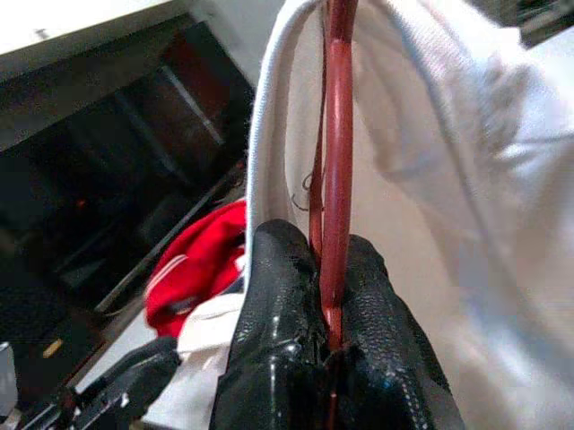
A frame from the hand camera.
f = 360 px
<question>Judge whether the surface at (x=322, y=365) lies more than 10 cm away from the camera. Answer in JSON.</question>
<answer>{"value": false}</answer>
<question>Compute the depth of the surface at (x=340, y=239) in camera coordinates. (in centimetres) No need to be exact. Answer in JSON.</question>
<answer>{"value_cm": 6}</answer>
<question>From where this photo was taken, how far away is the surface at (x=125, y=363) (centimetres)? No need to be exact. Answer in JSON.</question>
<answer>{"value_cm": 27}</answer>
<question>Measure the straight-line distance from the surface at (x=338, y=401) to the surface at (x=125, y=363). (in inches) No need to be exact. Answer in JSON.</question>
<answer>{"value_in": 10}</answer>
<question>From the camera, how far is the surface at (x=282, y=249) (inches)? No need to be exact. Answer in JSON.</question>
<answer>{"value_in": 3}</answer>
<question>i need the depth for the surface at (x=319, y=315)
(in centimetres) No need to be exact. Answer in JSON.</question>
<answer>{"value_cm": 6}</answer>
